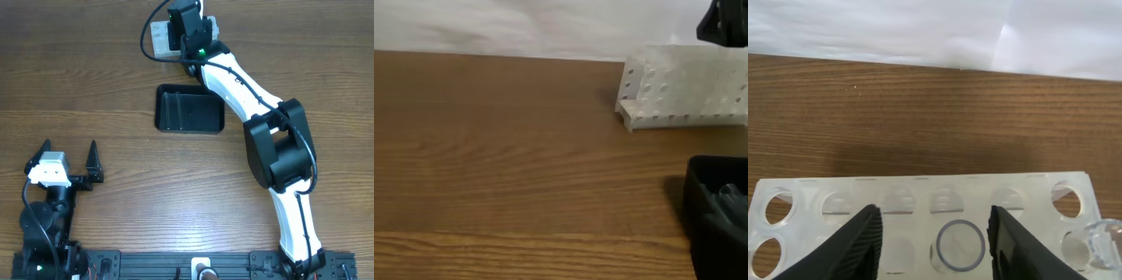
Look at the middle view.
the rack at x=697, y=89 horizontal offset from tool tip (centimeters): right: 22
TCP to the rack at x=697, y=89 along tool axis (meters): 0.34
